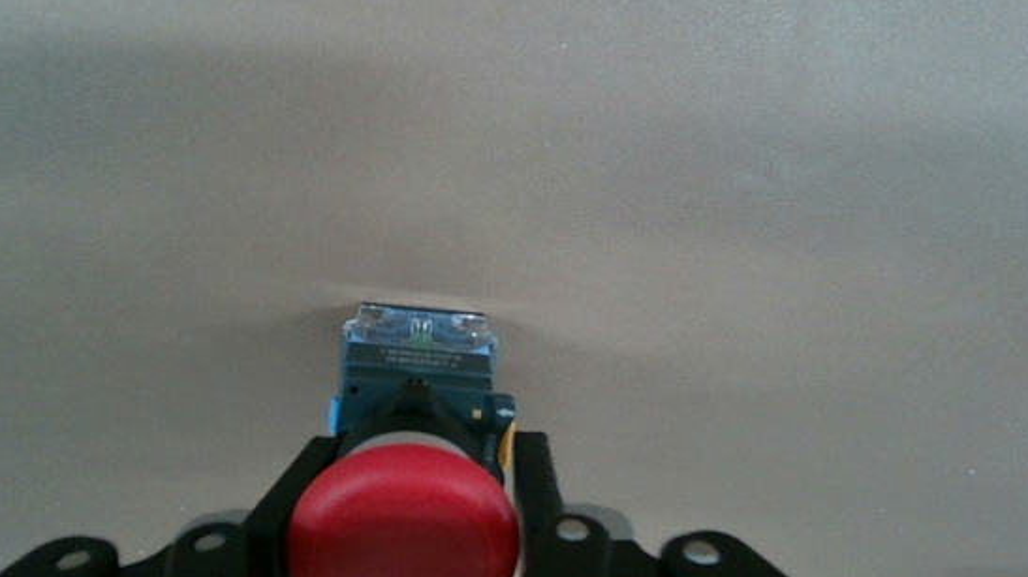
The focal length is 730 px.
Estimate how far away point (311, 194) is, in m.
0.179
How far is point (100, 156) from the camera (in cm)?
17.4
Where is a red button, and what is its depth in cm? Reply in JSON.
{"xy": [404, 538], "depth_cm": 11.7}
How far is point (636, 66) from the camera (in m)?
0.177
